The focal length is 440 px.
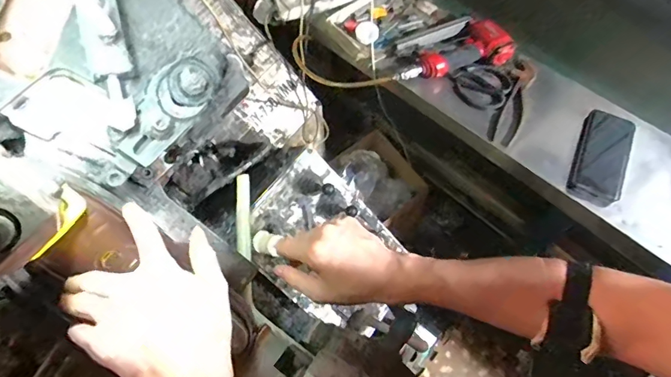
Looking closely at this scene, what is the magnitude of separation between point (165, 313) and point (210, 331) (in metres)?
0.037

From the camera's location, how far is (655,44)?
1.061 meters

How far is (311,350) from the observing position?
603mm

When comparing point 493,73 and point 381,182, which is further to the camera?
point 381,182

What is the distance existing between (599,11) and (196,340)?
4.144 feet

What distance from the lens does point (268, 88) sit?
106.5 centimetres

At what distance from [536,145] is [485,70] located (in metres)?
0.200

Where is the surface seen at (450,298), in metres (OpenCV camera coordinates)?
(0.114, 0.110, 0.440)

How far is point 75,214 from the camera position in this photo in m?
0.411

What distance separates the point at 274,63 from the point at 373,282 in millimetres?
763

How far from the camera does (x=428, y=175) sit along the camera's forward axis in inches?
62.27

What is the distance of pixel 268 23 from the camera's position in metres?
1.053

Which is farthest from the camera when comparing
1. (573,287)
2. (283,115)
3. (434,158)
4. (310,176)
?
(434,158)

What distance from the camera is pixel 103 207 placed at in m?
0.428

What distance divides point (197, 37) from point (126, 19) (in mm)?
68

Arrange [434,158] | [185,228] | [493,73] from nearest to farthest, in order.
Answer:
[185,228] → [493,73] → [434,158]

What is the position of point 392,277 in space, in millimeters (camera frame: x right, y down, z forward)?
(59, 93, 457)

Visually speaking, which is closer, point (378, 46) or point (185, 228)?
point (185, 228)

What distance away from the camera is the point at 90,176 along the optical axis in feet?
1.429

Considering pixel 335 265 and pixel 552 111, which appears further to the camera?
pixel 552 111

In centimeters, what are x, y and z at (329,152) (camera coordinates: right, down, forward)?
(-2.2, -14.1, 171.9)

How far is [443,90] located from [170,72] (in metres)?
0.613

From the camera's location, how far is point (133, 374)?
318mm
